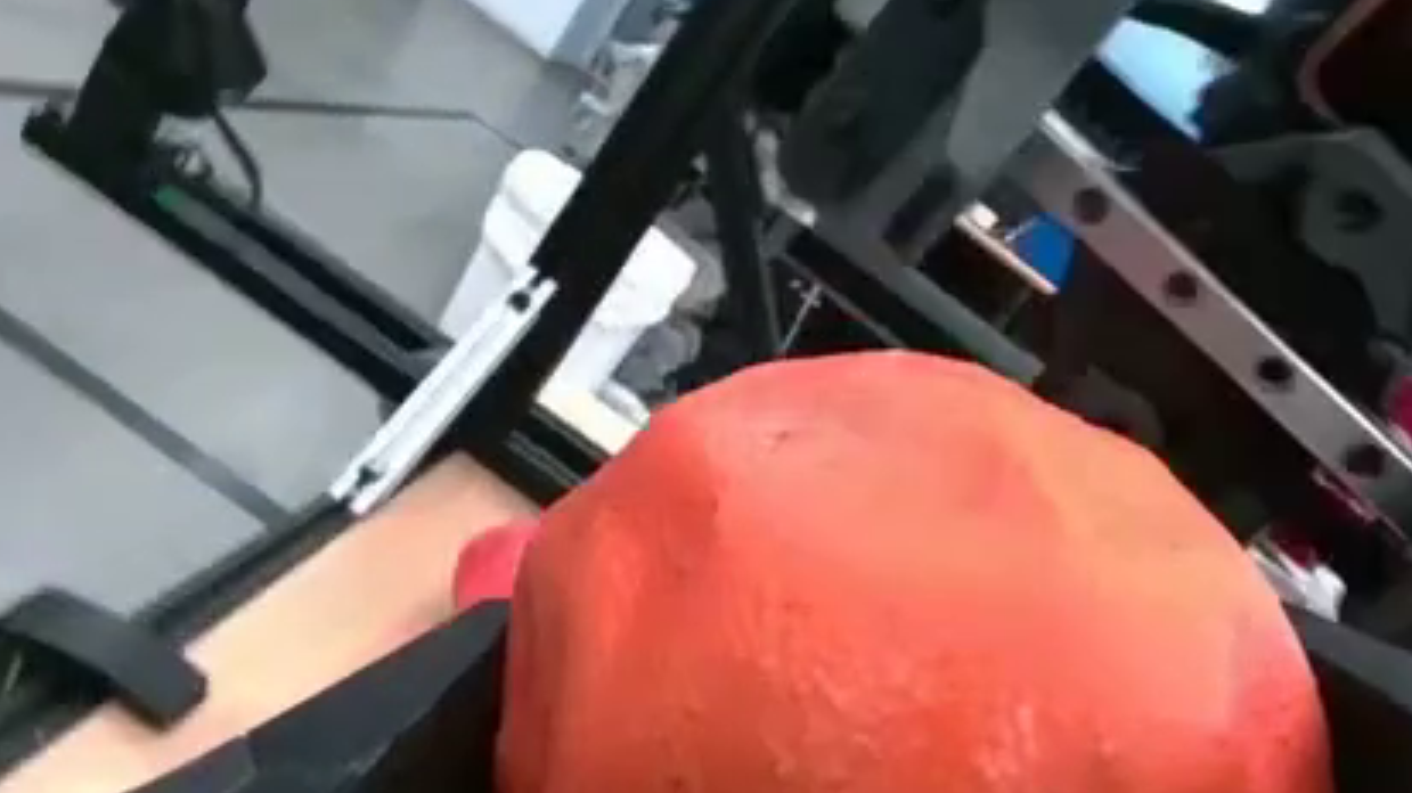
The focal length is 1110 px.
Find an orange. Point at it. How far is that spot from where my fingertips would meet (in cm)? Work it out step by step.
Where the fingertips would meet: pixel (870, 638), depth ≈ 10.9 cm
Orange: pixel (914, 685), depth ≈ 6.8 cm
Ahead = object depth − fingertip depth = 6.8 − 10.9 = -4.1 cm
Right of the fingertips ≈ -0.1 cm
Down from the fingertips ≈ -0.4 cm
Straight-line distance = √(ahead² + right² + down²) = √((-4.1)² + (-0.1)² + (-0.4)²) = 4.1 cm
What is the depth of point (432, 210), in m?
3.332
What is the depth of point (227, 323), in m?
2.159
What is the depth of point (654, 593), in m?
0.077
